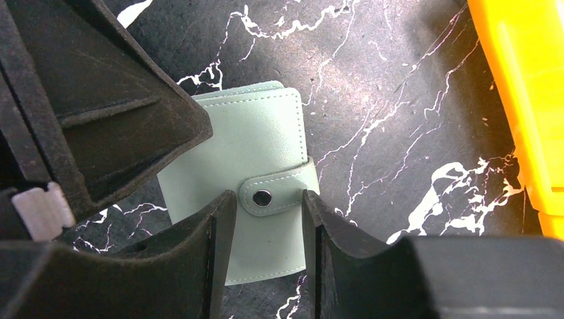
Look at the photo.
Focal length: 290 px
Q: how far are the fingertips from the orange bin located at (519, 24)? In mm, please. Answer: roughly 131 millimetres
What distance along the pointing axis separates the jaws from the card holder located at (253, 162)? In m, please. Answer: Still 0.015 metres.
